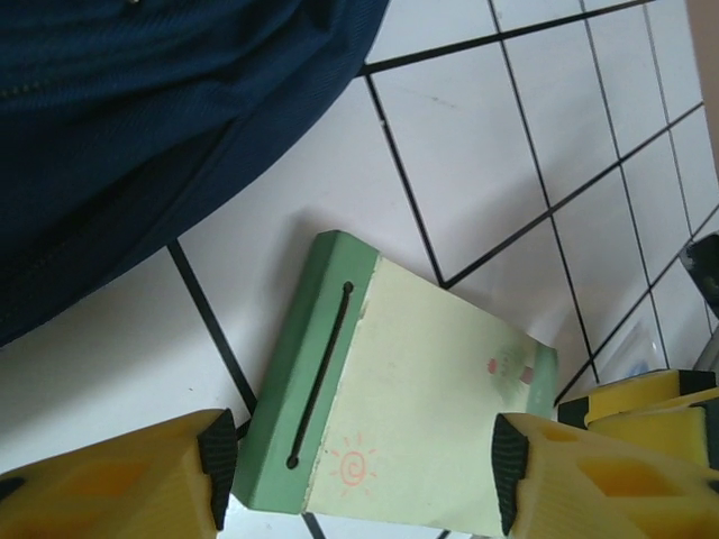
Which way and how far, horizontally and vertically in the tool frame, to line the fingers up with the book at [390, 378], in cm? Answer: Right 1.1 centimeters, down 3.8 centimeters.
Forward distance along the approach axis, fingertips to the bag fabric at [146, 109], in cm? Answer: Roughly 2.3 centimeters.
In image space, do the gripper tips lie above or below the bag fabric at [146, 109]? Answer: Below.
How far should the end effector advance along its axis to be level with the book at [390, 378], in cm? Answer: Roughly 6.3 centimeters.
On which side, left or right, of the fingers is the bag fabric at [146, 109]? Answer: Left.
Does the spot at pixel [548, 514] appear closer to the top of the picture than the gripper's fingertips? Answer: No.
